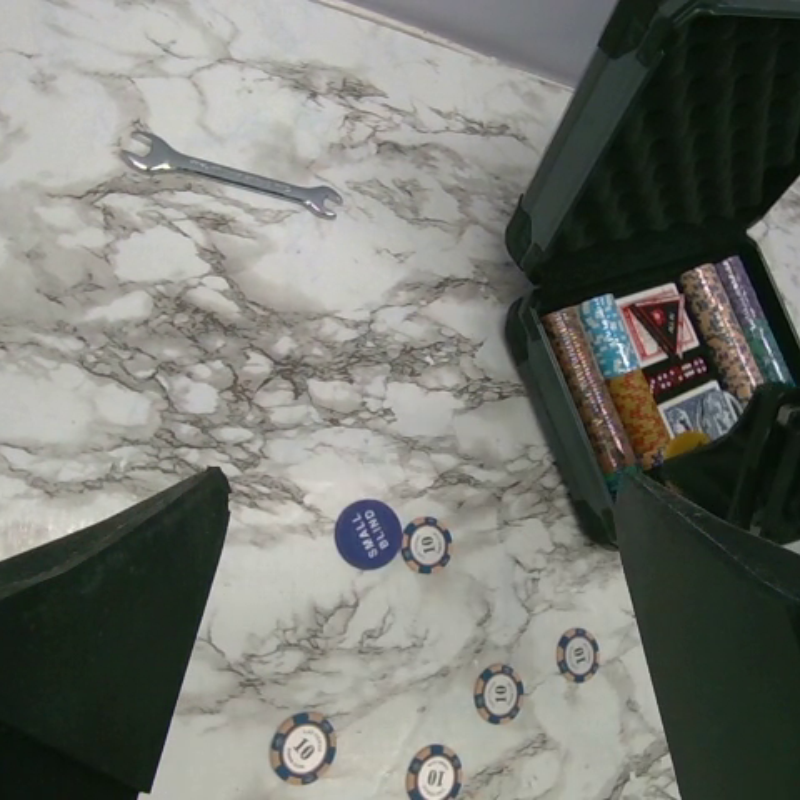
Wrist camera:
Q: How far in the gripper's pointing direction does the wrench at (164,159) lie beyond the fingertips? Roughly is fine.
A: Approx. 33 cm.
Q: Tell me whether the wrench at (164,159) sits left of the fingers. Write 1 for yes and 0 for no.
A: 1
